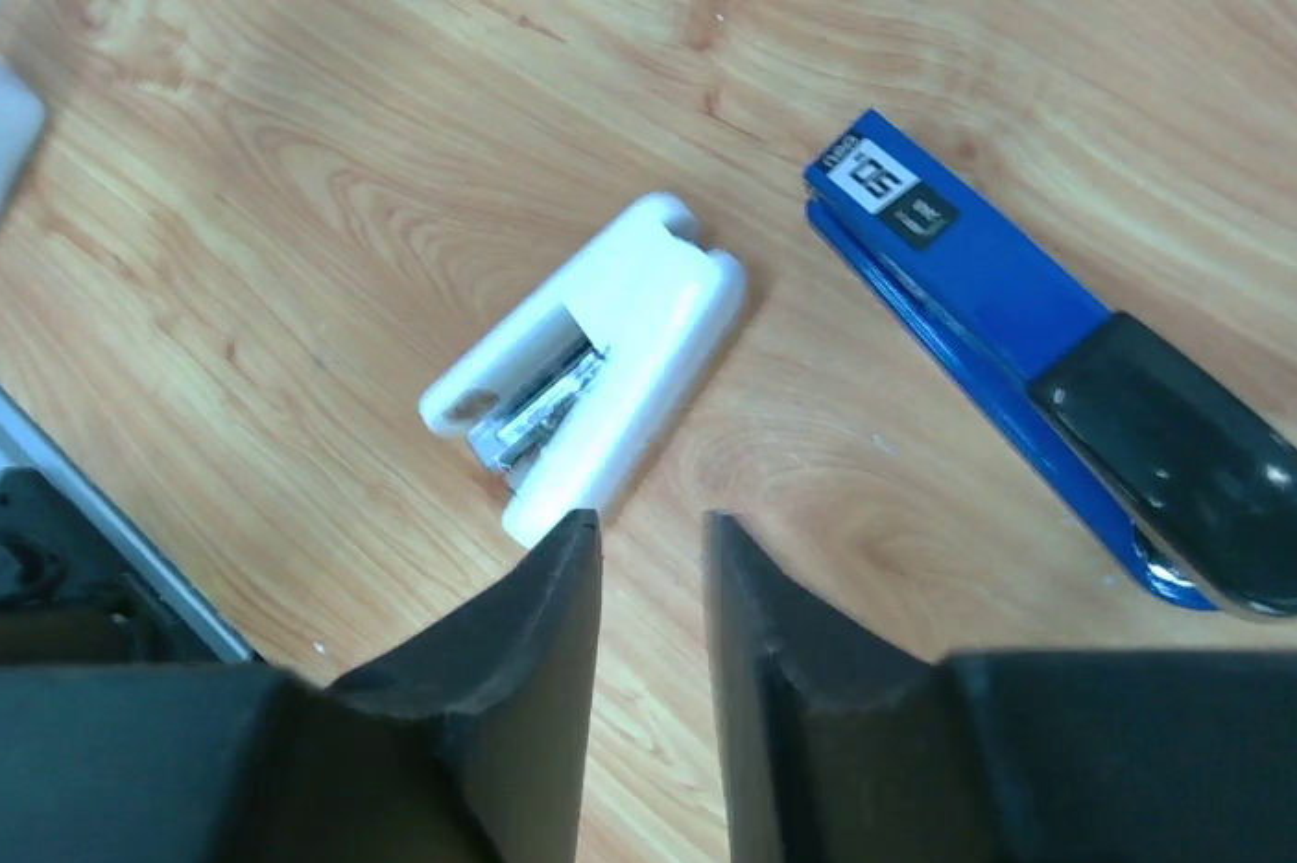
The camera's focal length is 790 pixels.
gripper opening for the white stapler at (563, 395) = 5.6 centimetres
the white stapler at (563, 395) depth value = 23.9 centimetres
